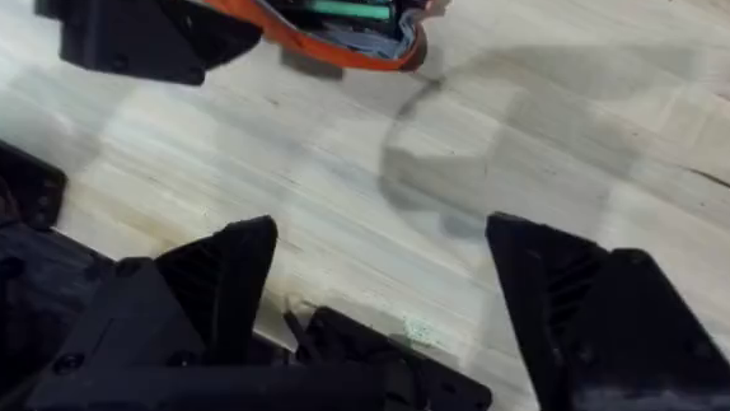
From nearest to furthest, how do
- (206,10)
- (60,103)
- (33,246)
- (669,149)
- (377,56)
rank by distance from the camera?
(206,10), (377,56), (669,149), (60,103), (33,246)

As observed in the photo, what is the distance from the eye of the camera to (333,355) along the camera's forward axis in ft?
1.576

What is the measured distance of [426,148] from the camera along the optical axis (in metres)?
0.416

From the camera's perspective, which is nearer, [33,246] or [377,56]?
[377,56]

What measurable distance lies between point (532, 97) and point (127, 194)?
0.407 meters

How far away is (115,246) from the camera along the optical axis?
51.1 centimetres

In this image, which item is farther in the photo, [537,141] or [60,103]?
[60,103]

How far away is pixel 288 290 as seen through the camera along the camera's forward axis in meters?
0.486

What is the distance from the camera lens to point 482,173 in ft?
1.354

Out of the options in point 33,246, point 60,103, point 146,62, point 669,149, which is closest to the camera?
point 146,62

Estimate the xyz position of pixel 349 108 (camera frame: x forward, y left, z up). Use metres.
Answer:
(0.419, 0.014, 0.087)

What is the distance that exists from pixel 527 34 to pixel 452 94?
76mm

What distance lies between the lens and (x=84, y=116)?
472mm

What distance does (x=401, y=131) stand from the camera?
0.416 m

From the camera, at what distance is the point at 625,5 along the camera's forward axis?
0.353 metres

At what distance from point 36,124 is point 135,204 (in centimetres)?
12.9

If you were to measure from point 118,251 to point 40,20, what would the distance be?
24.0 centimetres

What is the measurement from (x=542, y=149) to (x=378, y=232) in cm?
16.7

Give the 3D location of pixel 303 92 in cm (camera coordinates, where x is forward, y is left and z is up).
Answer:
(42.3, 5.6, 10.3)

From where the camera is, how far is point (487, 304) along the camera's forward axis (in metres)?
0.448

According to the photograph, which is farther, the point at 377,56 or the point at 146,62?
the point at 377,56

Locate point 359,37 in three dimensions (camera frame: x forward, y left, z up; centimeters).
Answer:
(36.1, 0.4, 13.1)

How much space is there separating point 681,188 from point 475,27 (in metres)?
0.221
